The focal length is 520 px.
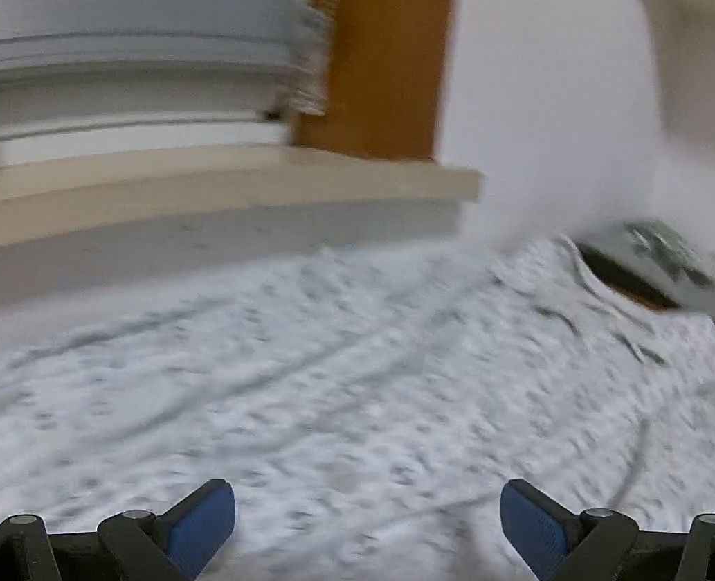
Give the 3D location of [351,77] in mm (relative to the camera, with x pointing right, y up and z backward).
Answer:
(-5, 181, -413)

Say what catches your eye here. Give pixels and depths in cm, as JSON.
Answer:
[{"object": "white shirt", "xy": [328, 387], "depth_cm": 26.1}]

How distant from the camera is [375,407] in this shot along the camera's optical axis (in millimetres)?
258

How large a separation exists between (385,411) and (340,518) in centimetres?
7.7

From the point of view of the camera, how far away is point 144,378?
24.7 cm

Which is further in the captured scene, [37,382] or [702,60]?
[702,60]

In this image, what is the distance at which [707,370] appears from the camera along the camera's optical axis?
0.329m

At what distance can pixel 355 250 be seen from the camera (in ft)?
1.432

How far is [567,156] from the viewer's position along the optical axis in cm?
57.7

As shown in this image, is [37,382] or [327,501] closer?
[327,501]

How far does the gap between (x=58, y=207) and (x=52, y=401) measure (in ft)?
0.338

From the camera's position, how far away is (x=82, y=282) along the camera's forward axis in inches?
12.06

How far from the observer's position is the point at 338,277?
1.260 feet

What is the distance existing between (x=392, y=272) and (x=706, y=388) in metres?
0.252

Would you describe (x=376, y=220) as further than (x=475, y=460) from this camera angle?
Yes

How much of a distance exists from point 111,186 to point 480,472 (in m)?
0.243

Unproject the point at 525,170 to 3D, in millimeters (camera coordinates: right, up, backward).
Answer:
(181, 135, -536)

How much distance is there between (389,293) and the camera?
1.199 ft
